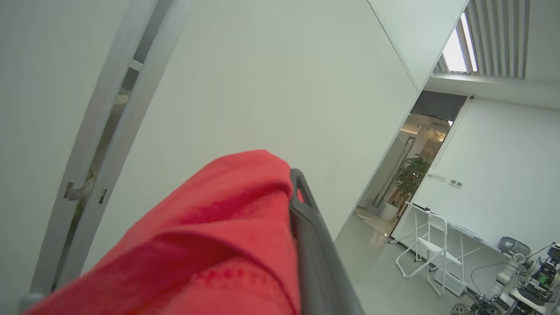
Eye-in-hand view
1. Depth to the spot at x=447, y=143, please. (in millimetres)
2763 millimetres.
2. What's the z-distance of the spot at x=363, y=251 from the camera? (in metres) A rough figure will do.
2.17 metres.
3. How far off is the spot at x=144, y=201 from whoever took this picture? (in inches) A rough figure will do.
19 inches.
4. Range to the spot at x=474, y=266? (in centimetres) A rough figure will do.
217 centimetres.
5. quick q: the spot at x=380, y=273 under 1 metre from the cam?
No.
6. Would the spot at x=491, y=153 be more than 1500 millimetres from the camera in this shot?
Yes.
